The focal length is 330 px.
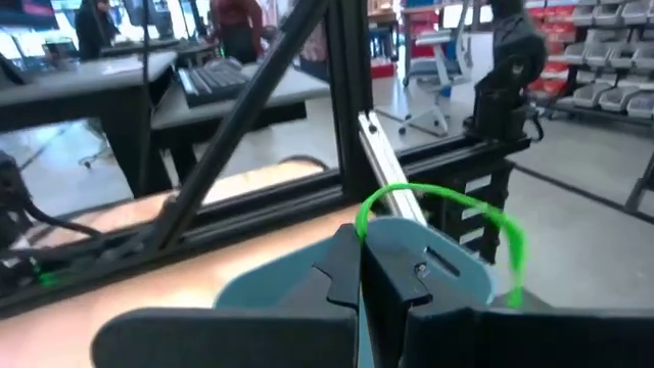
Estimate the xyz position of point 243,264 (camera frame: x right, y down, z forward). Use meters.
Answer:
(-0.082, 0.074, 0.317)

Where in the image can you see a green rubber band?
[494,214]

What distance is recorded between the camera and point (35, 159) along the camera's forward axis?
3.278 meters

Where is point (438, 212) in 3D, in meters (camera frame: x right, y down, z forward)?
(0.146, 0.033, 0.442)

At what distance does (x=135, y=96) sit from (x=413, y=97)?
334.3cm

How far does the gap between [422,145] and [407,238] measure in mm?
261

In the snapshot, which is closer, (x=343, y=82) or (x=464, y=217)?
(x=343, y=82)

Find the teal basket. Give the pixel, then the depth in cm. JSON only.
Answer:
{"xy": [464, 270], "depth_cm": 21.0}

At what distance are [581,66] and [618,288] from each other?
2.314 m

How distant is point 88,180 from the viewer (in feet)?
8.875

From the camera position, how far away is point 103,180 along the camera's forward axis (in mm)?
2669

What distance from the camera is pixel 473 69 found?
2.790 meters

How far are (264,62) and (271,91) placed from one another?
0.026 meters

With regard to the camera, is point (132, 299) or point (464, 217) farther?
point (464, 217)

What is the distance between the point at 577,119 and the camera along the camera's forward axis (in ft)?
9.310

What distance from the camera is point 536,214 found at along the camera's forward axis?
1.691 metres

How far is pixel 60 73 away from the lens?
67.3 cm

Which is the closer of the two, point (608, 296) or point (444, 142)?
point (444, 142)

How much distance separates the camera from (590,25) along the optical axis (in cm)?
257.4
